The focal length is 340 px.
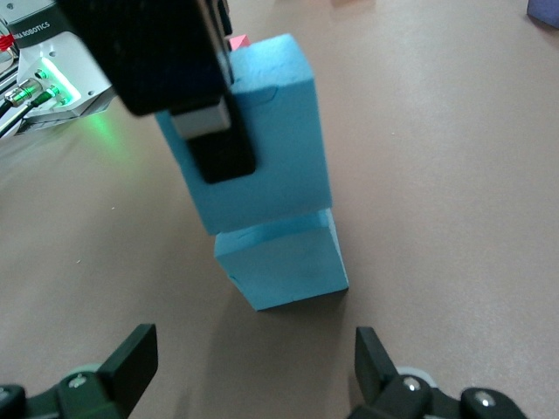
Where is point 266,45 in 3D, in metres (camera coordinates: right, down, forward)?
(-0.006, -0.067, 0.136)

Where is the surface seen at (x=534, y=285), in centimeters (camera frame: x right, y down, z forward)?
(13.4, 4.0, 17.7)

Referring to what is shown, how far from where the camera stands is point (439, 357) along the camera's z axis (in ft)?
0.548

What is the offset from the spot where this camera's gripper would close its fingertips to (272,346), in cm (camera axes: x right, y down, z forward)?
(0.6, 2.0, 3.3)

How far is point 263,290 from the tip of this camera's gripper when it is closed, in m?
0.039

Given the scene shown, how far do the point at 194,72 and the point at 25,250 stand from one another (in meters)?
0.358

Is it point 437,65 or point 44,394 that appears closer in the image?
point 44,394

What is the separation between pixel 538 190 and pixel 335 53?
321mm

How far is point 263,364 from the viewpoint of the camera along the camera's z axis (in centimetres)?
19.1

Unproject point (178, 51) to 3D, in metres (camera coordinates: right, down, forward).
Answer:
(-0.026, -0.041, 0.086)

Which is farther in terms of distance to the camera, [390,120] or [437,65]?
[437,65]

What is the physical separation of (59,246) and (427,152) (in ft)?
1.156

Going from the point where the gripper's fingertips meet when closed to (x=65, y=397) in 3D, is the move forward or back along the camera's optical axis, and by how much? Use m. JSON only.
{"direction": "back", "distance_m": 0.066}

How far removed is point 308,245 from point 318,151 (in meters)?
0.061

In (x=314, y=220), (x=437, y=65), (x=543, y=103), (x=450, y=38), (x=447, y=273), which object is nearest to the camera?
(x=314, y=220)

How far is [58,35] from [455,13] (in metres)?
0.616

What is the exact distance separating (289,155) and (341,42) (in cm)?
41.0

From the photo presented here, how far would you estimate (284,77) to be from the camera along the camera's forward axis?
0.376 feet

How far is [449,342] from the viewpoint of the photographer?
17.0cm

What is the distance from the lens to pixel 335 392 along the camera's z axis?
170 millimetres

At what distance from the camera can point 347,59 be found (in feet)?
1.405

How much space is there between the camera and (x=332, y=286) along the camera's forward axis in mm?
204

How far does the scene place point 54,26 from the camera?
0.556 metres

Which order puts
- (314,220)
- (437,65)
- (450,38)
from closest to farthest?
(314,220) < (437,65) < (450,38)

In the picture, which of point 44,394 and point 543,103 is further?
point 543,103

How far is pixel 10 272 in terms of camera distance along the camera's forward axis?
32.6 centimetres

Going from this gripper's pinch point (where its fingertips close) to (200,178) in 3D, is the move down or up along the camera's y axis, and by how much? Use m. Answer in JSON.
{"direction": "up", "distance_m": 0.073}
